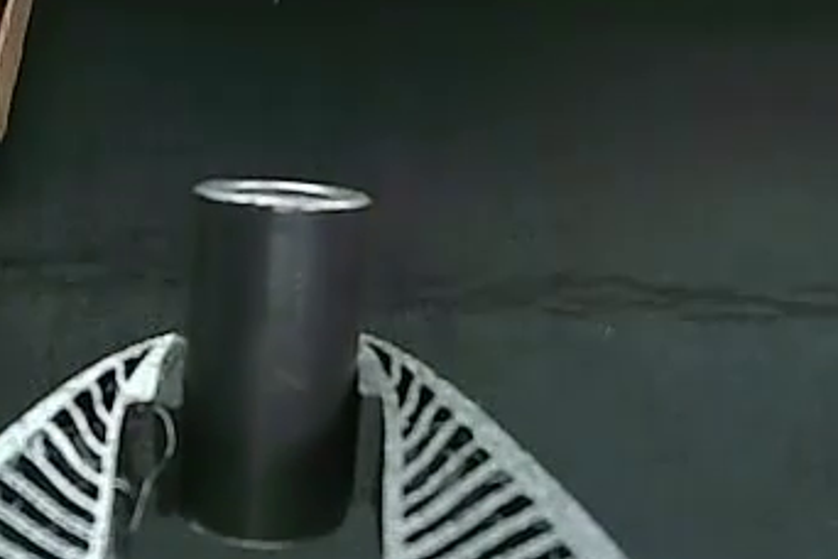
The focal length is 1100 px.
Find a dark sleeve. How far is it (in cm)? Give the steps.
Pixel: (273, 364)
Edge pixels: (186, 351), (356, 371)
Apparent span = √((356 − 186)² + (371 − 351)²) = 171 px
Real span ≈ 1.9 cm
Distance = focal length × real span ÷ apparent span = 1100 × 1.9 ÷ 171 = 12.2 cm
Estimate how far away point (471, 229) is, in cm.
41.2
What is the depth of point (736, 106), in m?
0.470
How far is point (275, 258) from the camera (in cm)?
11.4
